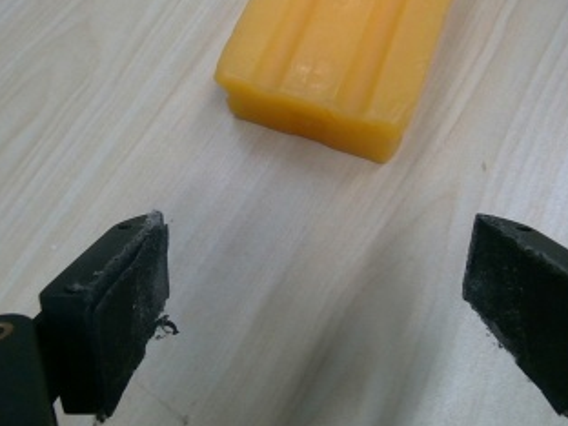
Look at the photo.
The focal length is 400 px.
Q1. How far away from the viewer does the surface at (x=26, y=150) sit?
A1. around 0.173 m

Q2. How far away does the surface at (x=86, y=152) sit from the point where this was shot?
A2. around 0.170 m

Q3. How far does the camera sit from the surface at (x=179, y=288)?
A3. around 0.150 m

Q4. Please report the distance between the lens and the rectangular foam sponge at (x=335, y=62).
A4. around 0.135 m

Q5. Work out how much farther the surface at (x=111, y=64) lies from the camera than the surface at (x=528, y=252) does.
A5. around 0.105 m

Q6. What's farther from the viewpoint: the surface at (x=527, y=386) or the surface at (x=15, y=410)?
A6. the surface at (x=527, y=386)

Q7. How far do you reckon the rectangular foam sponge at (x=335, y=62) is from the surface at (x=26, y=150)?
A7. around 0.139 m

